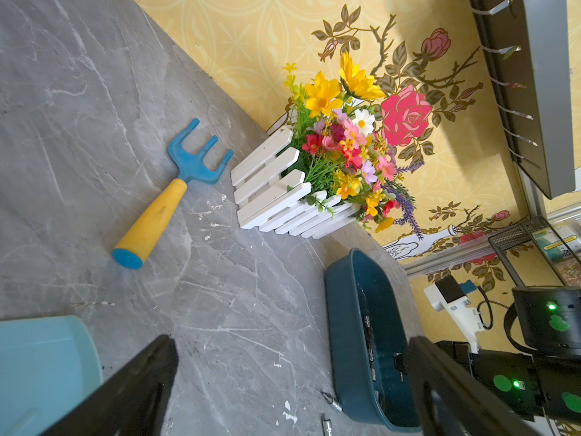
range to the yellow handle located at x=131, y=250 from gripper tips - 16.5 centimetres
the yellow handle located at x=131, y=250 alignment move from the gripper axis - 12.7 centimetres to the left, 2.8 centimetres down
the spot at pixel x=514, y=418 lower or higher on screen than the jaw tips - lower
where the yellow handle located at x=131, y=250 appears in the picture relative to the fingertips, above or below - above
